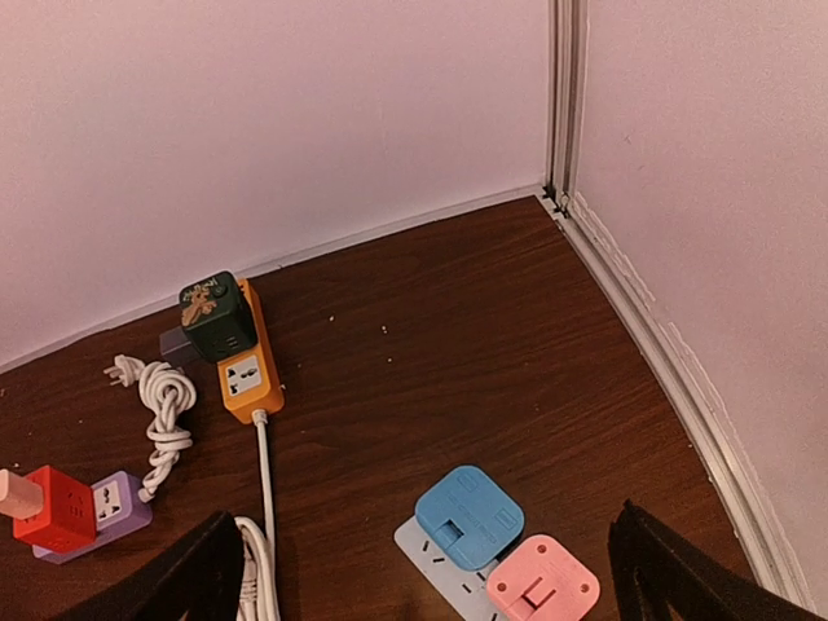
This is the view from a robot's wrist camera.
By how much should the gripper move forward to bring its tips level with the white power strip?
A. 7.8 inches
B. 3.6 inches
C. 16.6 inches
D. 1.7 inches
B

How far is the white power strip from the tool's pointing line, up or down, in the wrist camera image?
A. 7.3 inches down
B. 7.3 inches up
A

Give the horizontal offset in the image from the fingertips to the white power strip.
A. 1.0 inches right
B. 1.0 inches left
A

